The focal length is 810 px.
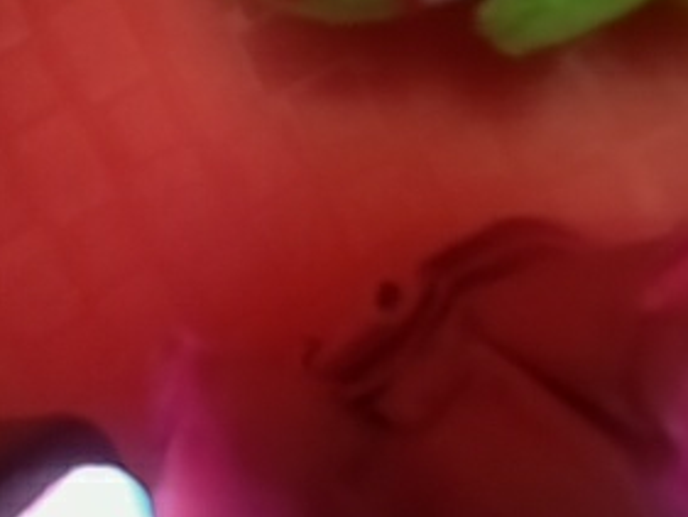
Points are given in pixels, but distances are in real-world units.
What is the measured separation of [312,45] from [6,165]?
0.109 feet

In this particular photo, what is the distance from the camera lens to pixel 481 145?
8.1 centimetres

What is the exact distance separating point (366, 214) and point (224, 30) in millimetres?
23

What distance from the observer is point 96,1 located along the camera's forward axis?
8.1cm

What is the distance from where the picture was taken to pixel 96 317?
87 mm

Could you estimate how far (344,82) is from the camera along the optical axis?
0.265 ft

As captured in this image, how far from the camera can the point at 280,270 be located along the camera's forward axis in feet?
0.276

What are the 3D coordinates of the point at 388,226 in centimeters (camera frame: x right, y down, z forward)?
(0.4, -0.3, 8.3)

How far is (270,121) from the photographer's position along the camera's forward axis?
82 millimetres

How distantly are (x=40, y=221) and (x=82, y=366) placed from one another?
0.015m

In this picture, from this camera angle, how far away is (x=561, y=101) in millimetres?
79

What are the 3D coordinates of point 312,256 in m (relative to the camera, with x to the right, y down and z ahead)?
(-0.003, 0.000, 0.084)

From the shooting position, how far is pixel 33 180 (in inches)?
3.34

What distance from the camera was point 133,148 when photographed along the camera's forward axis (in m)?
0.084

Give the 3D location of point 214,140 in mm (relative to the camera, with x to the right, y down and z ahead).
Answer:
(-13, -12, 83)

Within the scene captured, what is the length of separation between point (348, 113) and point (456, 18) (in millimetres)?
14

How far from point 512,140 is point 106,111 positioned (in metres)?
0.041

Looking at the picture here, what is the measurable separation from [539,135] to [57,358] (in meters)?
0.054
